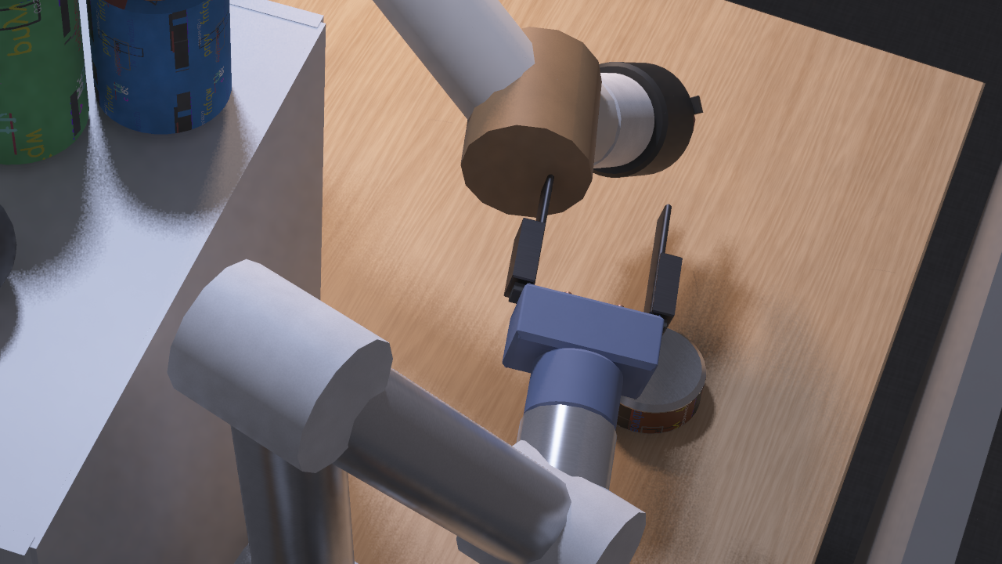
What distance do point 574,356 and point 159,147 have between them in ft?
0.921

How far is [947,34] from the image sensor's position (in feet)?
10.817

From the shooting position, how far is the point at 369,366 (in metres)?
1.070

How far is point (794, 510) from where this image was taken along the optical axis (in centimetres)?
155.8

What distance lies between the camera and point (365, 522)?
1.522 meters

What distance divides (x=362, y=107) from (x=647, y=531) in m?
0.473

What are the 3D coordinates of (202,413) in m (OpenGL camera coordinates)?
(-0.180, -0.080, -1.282)

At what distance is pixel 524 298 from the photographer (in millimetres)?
1315

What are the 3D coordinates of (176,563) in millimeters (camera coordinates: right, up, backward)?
(-202, -175, -1322)

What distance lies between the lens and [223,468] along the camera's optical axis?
4.497ft

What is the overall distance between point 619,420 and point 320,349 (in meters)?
0.573

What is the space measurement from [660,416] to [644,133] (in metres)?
0.213

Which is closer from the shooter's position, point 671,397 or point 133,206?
point 133,206

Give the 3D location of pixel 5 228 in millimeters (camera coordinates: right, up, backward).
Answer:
(-260, 28, -1117)

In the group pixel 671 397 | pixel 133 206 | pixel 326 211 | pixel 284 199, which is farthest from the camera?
pixel 326 211

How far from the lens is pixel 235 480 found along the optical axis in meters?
1.411

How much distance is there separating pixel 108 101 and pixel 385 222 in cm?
50.8

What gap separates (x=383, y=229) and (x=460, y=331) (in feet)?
0.393

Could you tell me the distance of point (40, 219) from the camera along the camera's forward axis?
118.7 cm

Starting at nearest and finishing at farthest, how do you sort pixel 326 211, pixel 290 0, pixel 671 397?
pixel 671 397 < pixel 326 211 < pixel 290 0

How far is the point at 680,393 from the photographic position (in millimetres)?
1576

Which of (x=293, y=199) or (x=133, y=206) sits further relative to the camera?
(x=293, y=199)

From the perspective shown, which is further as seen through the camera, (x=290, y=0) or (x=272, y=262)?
(x=290, y=0)
